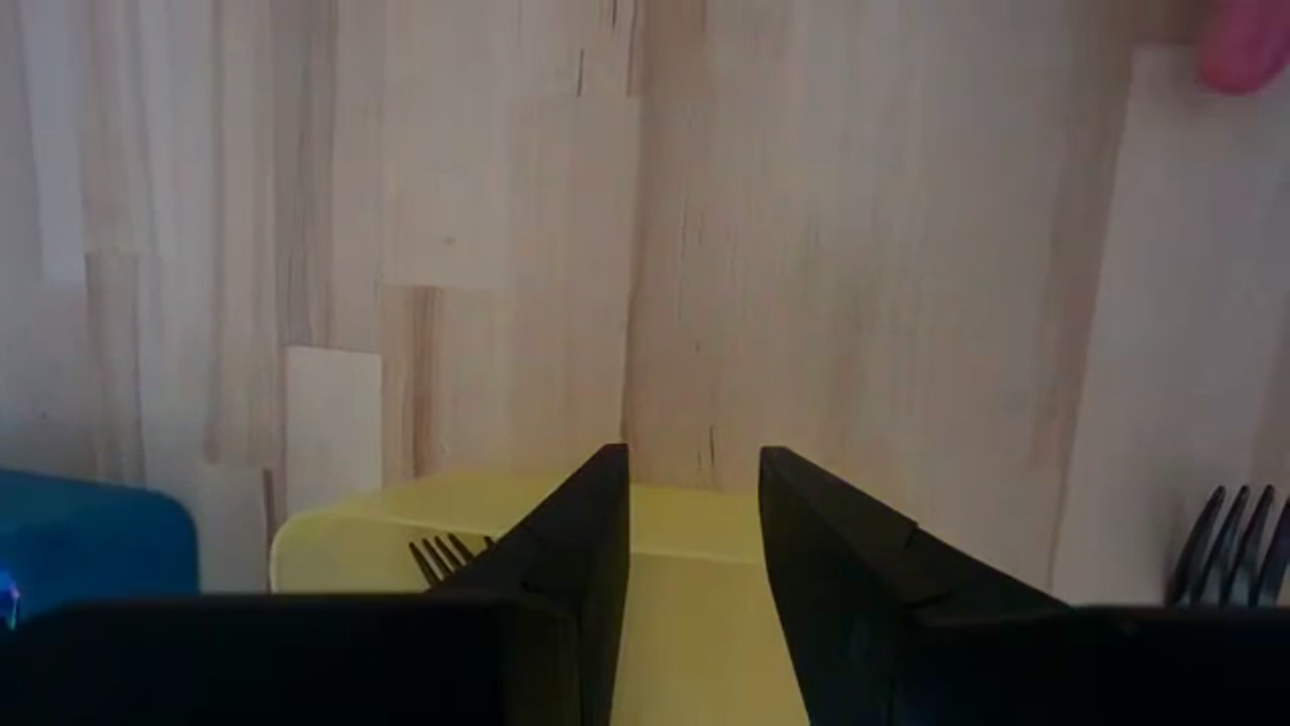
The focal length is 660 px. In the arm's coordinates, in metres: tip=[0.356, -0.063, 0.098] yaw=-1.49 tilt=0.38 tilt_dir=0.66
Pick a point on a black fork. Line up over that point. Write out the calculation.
Black fork: at (1220, 577)
Where the gripper would land: (752, 416)
Offset right in the image ≈ 0.138 m
Offset up in the image ≈ -0.045 m
Image right, in the arm's axes = (cos(yaw), sin(yaw)) = (cos(-1.49), sin(-1.49)) = (0.081, -0.997)
Image up, in the arm's axes = (-sin(yaw), cos(yaw)) = (0.997, 0.081)
Move = offset right × image right + offset up × image up = 0.138 × (0.081, -0.997) + (-0.045) × (0.997, 0.081) = (-0.034, -0.141) m
Goal = tip + move = (0.356, -0.063) + (-0.034, -0.141) = (0.322, -0.204) m
Length of the move = √((-0.034)² + (-0.141)²) = 0.145 m
Lined up already (within 0.02 m)? 0.145 ≥ 0.02, so no
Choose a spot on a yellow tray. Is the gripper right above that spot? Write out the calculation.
Yellow tray: at (706, 668)
Where the gripper would land: (752, 416)
Offset right in the image ≈ -0.016 m
Offset up in the image ≈ -0.090 m
Image right, in the arm's axes = (cos(yaw), sin(yaw)) = (cos(-1.49), sin(-1.49)) = (0.081, -0.997)
Image up, in the arm's axes = (-sin(yaw), cos(yaw)) = (0.997, 0.081)
Move = offset right × image right + offset up × image up = -0.016 × (0.081, -0.997) + (-0.090) × (0.997, 0.081) = (-0.091, 0.009) m
Goal = tip + move = (0.356, -0.063) + (-0.091, 0.009) = (0.265, -0.054) m
Length of the move = √((-0.091)² + 0.009²) = 0.091 m
Lined up (within 0.02 m)? 0.091 ≥ 0.02, so no
